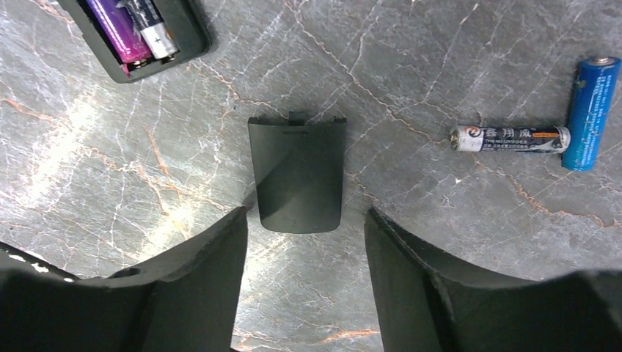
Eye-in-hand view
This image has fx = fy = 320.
(1) Is the bright blue battery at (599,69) leftward or rightward of the gripper?
Solution: For the bright blue battery, it's right.
(2) In the approach direction, what's the distance between the fingertips and the bright blue battery? In cm, please.
Solution: The bright blue battery: 1.1 cm.
